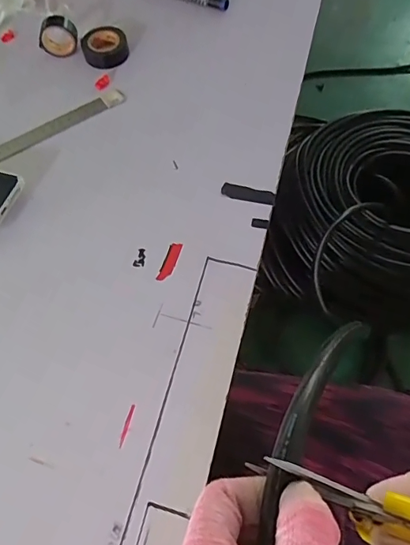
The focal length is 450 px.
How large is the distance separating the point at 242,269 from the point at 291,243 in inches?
27.31

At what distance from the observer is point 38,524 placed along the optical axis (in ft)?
1.65

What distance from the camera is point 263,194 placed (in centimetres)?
42.1

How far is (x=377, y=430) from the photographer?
0.41 metres

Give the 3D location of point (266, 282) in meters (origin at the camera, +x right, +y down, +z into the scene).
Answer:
(0.147, 0.023, 1.090)

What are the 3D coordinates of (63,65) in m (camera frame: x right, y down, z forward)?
(-0.168, -0.247, 0.524)

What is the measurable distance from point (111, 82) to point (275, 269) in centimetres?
67.8

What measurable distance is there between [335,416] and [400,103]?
1425 millimetres

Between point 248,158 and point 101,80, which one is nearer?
point 101,80

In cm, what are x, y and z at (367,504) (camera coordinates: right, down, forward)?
(8.0, 11.4, 23.3)

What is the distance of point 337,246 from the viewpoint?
3.184 ft

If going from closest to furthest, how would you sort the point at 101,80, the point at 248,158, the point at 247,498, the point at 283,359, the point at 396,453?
the point at 247,498 → the point at 396,453 → the point at 101,80 → the point at 248,158 → the point at 283,359

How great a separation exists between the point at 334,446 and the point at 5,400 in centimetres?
38.2

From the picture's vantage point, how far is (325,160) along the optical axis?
1.08m

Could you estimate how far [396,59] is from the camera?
1.66m

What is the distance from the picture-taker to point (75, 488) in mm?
533

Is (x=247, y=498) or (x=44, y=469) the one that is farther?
(x=44, y=469)

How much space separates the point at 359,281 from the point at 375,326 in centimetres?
11.8

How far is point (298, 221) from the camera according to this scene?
1045mm

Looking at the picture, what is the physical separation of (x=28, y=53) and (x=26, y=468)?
19.30 inches

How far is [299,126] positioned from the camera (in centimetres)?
130.5

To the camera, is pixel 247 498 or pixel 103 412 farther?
pixel 103 412

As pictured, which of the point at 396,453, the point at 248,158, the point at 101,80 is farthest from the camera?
the point at 248,158
